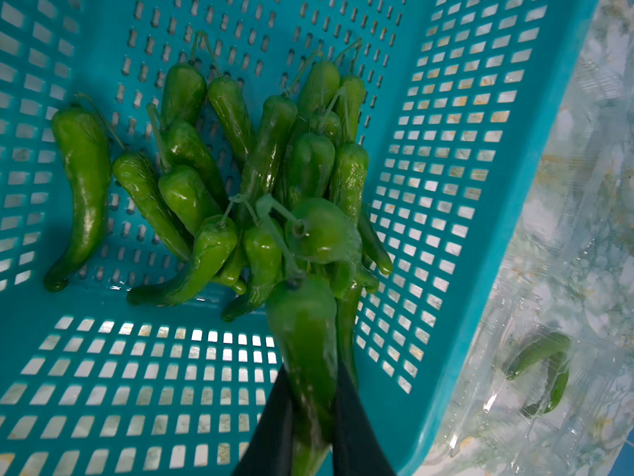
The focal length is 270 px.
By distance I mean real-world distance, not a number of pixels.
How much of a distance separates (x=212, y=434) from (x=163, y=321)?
7.3cm

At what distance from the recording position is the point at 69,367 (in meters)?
0.136

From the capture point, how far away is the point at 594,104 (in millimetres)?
325

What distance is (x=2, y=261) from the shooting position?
0.415 ft

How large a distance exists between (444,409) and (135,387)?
17.2 centimetres

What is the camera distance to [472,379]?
0.354 metres

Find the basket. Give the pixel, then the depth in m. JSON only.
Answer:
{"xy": [492, 246], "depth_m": 0.144}

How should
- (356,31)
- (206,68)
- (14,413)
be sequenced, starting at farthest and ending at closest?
(356,31) → (206,68) → (14,413)

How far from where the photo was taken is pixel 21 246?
0.444ft

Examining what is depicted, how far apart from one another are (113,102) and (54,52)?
3.1 cm

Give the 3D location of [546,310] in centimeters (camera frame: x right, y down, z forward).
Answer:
(31.4, 9.3, 38.3)

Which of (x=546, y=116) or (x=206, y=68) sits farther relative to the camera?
(x=206, y=68)

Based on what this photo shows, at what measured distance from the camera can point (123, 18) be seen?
14.3 centimetres

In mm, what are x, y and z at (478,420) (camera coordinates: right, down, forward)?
(216, 230, 379)

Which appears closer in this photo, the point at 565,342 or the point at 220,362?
the point at 220,362

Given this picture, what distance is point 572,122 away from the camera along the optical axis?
318 millimetres

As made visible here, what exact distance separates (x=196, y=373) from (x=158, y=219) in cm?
9.1

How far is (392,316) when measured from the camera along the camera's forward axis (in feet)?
0.597
